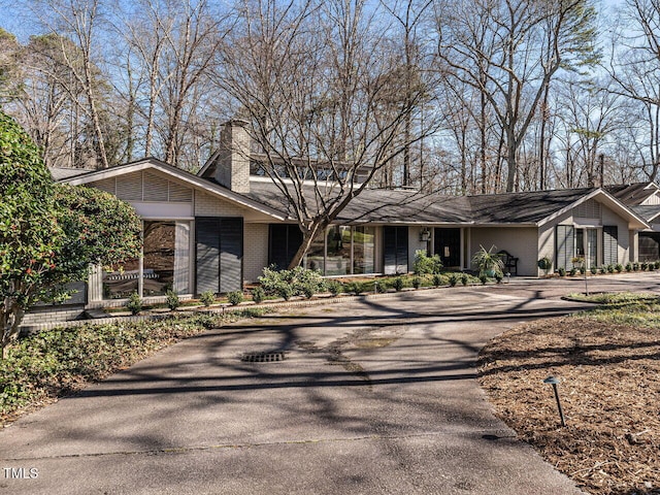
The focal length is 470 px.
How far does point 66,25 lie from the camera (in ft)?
71.8

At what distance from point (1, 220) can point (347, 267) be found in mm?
13711

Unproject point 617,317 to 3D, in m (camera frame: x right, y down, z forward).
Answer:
(6.27, 1.52, 10.16)

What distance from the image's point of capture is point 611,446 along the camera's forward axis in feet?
14.0

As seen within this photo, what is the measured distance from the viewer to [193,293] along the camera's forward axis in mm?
13328

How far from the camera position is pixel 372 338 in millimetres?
9031

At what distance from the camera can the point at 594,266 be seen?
903 inches

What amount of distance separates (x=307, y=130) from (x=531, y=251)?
12.0 m

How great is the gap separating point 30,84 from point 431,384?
84.2 feet

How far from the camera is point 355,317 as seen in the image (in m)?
11.3

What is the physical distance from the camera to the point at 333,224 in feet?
53.8

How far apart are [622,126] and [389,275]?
2538 cm

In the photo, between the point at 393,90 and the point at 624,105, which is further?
the point at 624,105

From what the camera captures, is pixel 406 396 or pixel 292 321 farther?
pixel 292 321

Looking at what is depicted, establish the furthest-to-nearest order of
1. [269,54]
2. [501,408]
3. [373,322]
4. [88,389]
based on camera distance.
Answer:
[269,54], [373,322], [88,389], [501,408]

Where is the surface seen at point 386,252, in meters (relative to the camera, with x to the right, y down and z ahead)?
(2.33, 0.19, 19.30)

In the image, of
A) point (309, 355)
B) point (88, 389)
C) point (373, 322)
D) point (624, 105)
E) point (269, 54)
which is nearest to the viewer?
point (88, 389)

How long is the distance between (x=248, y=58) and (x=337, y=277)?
8.57 meters

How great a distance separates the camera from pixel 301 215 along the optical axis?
14.6 m

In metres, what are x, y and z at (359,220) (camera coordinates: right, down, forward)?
(1.11, -1.03, 17.55)

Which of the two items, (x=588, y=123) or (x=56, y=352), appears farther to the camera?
(x=588, y=123)

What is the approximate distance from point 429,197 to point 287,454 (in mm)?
20754

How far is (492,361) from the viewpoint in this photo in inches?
281
